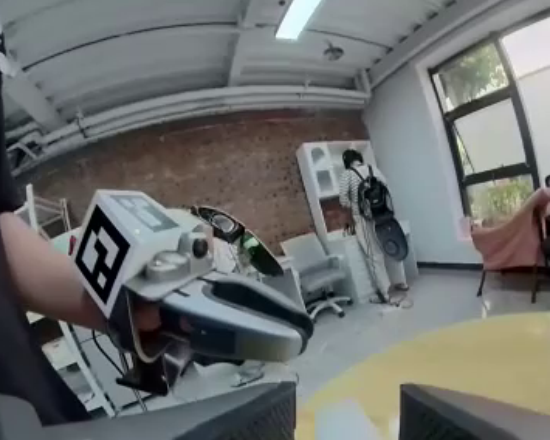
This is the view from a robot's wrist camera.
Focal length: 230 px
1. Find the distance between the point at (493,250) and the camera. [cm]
The point at (493,250) sits about 134.5 cm away.
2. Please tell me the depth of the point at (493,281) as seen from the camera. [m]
I'd say 1.593 m.
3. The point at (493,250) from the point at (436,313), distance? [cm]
Somewhere around 74.9 cm.
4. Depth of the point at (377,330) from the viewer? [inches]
The camera is 65.5 in from the point at (377,330).
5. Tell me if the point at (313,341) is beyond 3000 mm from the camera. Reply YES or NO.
NO.
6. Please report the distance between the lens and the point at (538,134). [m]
The depth is 1.356 m.
